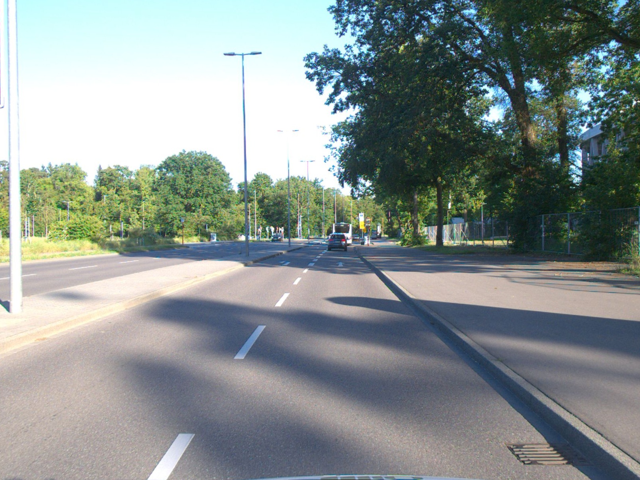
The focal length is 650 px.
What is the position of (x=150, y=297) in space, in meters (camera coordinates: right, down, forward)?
(-3.87, 1.26, 14.87)

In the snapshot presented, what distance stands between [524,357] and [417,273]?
1548cm

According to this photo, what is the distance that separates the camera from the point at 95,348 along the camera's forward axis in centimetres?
869

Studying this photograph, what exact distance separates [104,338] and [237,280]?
11.7 metres

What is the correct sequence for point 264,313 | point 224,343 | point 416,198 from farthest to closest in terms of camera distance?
1. point 416,198
2. point 264,313
3. point 224,343

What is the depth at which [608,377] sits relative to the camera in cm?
636

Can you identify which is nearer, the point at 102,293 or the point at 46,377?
the point at 46,377

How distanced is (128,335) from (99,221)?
53.7 meters

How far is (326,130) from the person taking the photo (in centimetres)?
6542

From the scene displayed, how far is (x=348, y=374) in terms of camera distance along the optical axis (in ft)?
23.8

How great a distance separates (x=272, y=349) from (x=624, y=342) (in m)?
4.59

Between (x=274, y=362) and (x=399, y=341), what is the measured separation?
2307 millimetres

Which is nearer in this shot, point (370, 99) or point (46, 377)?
point (46, 377)

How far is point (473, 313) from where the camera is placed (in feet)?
38.0

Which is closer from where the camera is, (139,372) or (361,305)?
(139,372)

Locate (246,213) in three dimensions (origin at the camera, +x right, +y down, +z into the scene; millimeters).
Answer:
(-4588, -1552, 40510)

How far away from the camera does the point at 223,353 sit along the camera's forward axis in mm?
8354

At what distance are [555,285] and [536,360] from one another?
30.7 ft

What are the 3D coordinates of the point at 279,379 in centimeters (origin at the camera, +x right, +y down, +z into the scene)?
(-44, 143, 701)

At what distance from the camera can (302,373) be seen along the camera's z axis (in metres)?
7.28

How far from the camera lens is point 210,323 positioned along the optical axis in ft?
36.5

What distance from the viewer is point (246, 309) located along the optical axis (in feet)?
44.0

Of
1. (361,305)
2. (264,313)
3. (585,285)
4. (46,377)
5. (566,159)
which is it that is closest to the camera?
(46,377)
